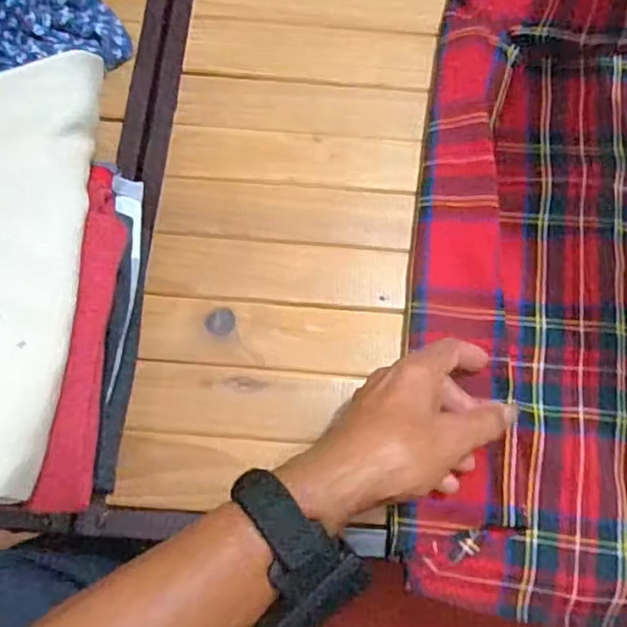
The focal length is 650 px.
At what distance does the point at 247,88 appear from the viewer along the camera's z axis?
0.543 m

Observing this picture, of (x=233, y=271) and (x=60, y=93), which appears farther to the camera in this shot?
(x=233, y=271)

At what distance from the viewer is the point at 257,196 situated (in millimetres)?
513

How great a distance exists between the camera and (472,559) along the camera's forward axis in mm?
435

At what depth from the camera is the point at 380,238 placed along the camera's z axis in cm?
50.4

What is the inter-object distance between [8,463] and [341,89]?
387mm

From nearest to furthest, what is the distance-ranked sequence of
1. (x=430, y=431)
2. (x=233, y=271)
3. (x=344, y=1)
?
(x=430, y=431), (x=233, y=271), (x=344, y=1)

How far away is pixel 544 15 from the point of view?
0.524 metres

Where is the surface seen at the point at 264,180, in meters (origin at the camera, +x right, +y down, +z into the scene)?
(-0.040, -0.108, 0.517)

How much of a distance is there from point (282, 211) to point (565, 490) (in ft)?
0.934

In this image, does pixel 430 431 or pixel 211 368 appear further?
pixel 211 368

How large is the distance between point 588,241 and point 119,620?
1.346 feet

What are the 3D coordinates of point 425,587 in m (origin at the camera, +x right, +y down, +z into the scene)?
(0.071, 0.173, 0.427)

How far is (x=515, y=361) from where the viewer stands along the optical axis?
1.542ft

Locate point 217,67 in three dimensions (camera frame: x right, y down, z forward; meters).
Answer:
(-0.084, -0.215, 0.548)

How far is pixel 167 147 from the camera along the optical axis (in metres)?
0.521

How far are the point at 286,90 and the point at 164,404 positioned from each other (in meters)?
0.282

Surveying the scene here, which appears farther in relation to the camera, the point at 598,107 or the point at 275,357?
the point at 598,107

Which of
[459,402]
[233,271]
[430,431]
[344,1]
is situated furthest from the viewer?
[344,1]

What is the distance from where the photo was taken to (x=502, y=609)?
436 millimetres

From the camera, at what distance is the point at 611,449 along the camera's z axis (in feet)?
1.501

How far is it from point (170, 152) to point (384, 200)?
17.8cm

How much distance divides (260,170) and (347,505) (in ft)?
0.931
